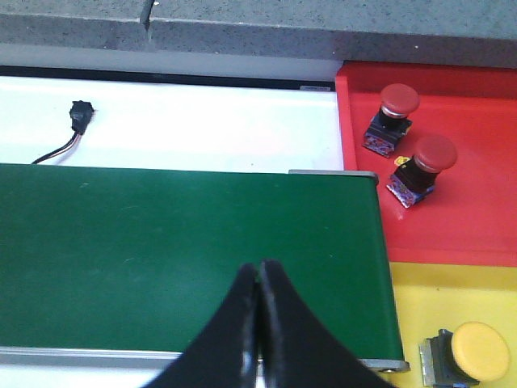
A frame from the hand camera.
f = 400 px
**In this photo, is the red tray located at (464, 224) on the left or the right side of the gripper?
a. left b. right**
b. right

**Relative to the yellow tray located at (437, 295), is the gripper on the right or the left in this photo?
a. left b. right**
a. left

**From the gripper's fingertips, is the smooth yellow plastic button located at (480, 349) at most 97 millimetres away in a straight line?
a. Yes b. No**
b. No

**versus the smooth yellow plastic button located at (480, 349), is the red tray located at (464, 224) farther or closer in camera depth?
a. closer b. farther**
b. farther

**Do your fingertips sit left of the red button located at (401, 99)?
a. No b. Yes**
b. Yes

